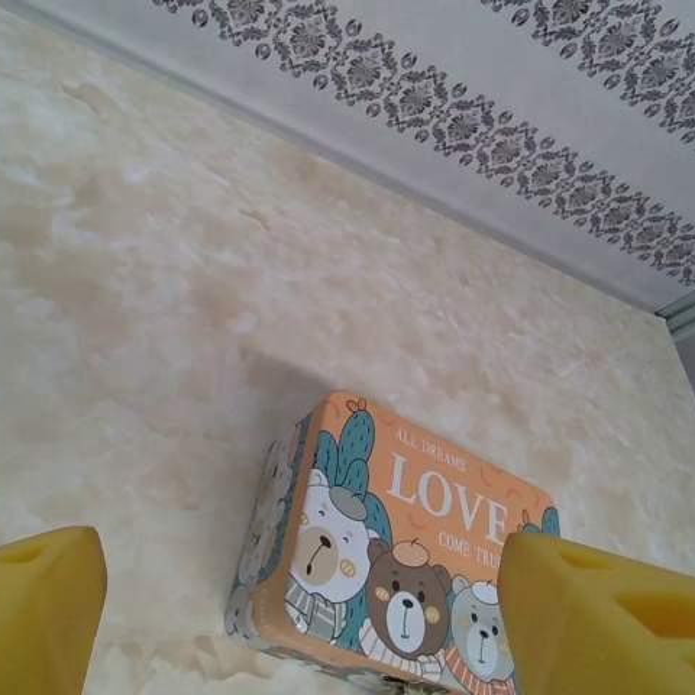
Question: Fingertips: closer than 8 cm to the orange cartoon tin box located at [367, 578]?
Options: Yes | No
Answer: No

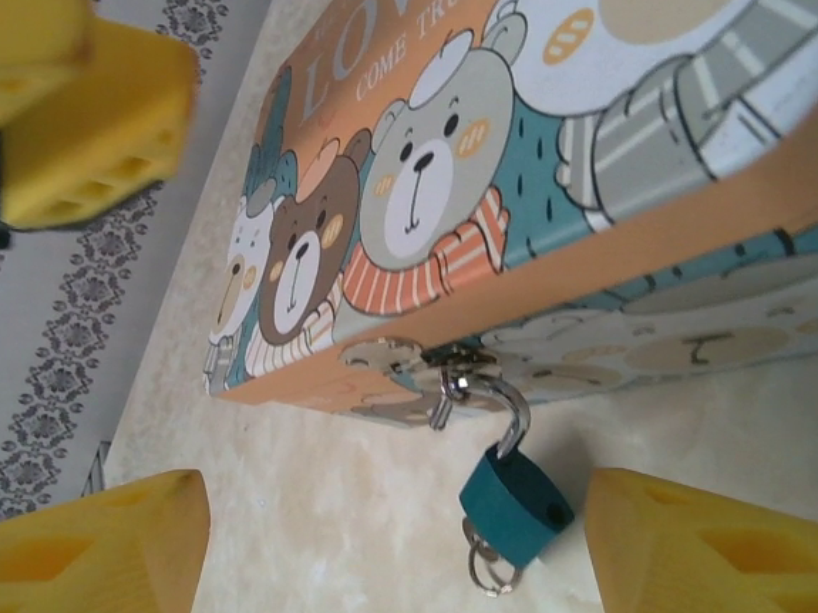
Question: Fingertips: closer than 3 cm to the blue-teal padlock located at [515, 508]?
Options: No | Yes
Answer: No

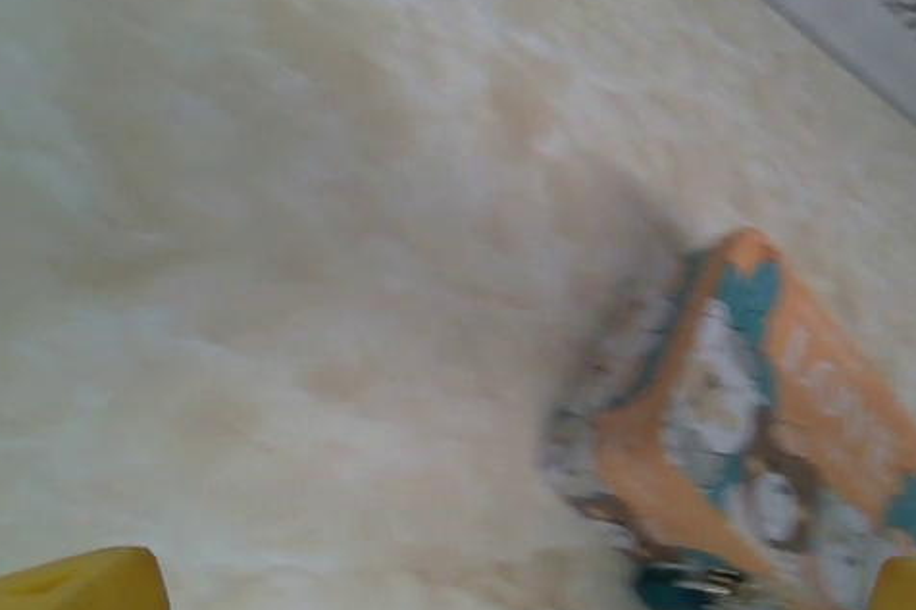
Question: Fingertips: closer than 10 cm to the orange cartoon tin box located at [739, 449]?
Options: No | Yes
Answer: No

